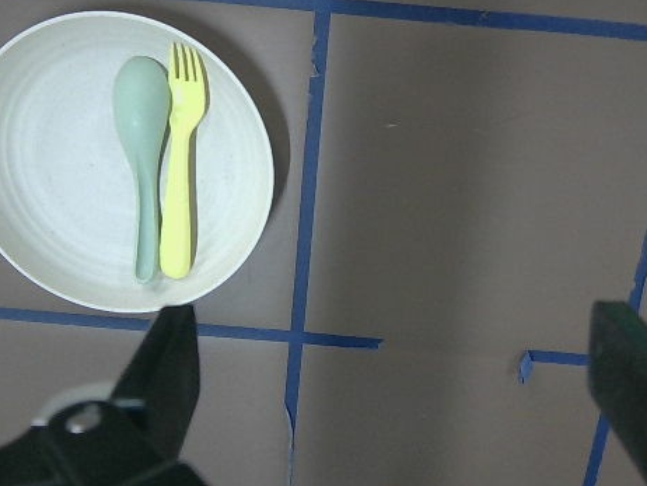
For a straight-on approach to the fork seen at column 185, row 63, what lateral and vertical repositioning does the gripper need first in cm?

Shift 11.7 cm left and 4.6 cm up.

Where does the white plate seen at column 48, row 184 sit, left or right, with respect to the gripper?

Pretty sure it's left.

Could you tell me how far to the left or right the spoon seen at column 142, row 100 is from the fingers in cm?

Best guess: 14.4 cm left.

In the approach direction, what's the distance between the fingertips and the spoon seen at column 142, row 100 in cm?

25.8 cm in the pointing direction.

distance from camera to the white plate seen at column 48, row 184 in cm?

I'd say 43.9 cm.

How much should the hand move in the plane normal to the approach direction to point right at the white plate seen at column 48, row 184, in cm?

You'd move 21.6 cm left and 3.5 cm down.

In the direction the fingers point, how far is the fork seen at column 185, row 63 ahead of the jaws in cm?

26.2 cm from the fingertips.

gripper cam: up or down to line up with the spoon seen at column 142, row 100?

Up, in its own frame.

